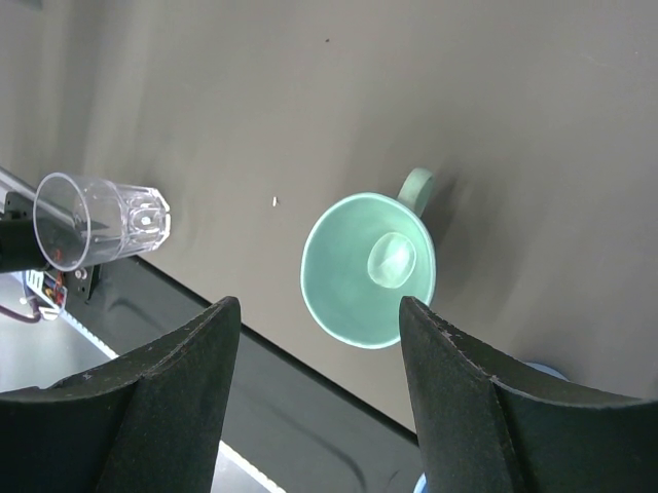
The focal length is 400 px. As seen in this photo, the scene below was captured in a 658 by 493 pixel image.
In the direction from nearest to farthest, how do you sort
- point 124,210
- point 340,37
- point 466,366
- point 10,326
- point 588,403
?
point 588,403 < point 466,366 < point 340,37 < point 124,210 < point 10,326

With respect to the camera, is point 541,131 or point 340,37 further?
point 340,37

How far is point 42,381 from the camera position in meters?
0.554

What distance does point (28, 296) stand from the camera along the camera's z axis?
546mm

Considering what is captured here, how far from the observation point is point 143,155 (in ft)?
1.360

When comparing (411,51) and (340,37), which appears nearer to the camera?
(411,51)

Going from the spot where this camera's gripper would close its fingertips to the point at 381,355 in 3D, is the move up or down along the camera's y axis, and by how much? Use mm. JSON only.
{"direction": "down", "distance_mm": 62}

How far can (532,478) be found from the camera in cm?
6.0

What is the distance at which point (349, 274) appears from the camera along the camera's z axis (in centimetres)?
29.1

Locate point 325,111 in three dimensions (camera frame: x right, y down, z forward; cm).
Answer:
(-0.3, -10.7, 31.2)

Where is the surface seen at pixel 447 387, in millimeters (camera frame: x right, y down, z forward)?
(27, 32, 92)

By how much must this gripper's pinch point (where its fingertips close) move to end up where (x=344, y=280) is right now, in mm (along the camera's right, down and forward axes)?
(15, 2, 139)

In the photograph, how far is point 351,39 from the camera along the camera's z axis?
0.296m

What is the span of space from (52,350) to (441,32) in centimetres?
59.1

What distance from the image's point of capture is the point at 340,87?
0.996ft

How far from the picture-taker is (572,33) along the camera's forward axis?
23.2 centimetres

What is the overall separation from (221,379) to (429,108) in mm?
229

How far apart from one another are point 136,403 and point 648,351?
0.902ft

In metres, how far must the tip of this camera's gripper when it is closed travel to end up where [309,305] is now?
0.116

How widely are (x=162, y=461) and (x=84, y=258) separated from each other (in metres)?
0.310

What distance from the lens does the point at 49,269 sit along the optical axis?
50.0 centimetres

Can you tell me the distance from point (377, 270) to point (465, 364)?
8.43 inches

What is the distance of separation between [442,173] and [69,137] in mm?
438

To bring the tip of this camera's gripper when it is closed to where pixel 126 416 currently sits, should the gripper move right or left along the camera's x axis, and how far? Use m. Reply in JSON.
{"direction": "left", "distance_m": 0.028}

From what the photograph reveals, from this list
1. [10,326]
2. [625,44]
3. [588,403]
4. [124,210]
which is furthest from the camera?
[10,326]

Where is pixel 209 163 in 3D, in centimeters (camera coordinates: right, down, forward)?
(-11.1, -8.0, 37.3)
